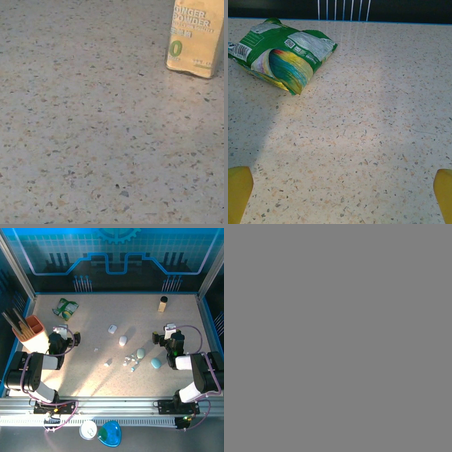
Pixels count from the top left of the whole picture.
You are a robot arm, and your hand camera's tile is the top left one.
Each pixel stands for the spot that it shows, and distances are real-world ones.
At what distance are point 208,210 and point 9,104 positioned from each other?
15.8 centimetres

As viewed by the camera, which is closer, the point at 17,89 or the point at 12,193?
the point at 12,193

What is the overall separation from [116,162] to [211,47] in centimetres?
11.6

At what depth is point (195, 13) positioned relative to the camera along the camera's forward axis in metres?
0.252

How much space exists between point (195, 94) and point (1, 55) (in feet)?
0.542

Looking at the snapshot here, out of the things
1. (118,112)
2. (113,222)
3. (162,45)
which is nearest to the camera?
(113,222)

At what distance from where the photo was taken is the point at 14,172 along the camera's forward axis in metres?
0.215

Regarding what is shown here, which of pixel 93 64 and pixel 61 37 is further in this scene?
pixel 61 37

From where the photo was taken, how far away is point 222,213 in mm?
192

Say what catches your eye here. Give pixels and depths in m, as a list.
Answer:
- spice jar (205, 7): 0.245 m

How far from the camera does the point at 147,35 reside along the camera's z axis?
0.335 metres

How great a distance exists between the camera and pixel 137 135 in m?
0.239

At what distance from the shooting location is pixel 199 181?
0.209 metres

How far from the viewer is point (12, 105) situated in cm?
26.0

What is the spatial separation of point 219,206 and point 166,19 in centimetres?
22.2

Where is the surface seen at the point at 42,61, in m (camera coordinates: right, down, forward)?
(-0.057, -0.041, 0.301)

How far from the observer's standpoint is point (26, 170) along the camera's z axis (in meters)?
0.217

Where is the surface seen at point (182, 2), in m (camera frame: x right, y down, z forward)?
(0.050, -0.077, 0.250)
